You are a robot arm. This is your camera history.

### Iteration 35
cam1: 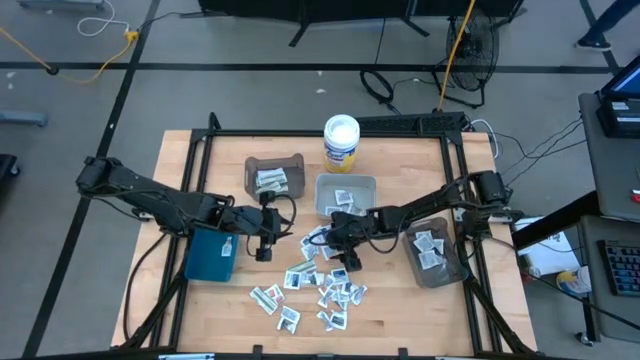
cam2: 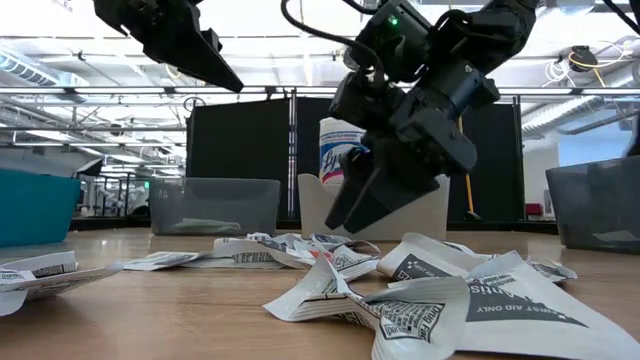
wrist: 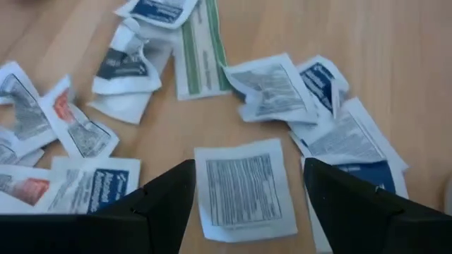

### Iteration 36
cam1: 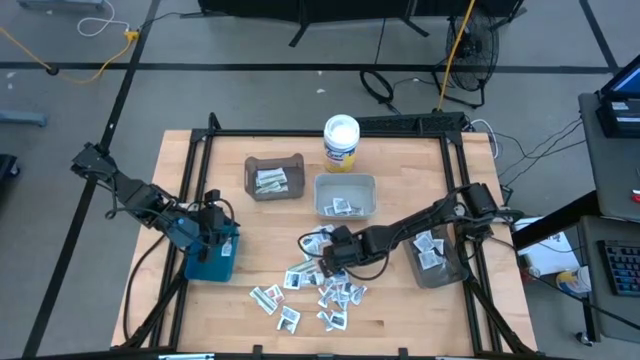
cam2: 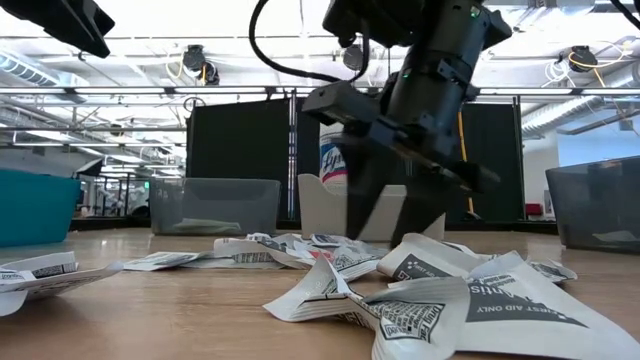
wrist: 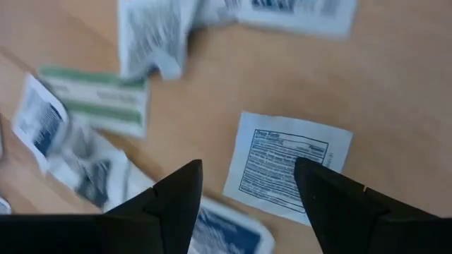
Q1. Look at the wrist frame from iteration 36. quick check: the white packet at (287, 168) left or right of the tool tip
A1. right

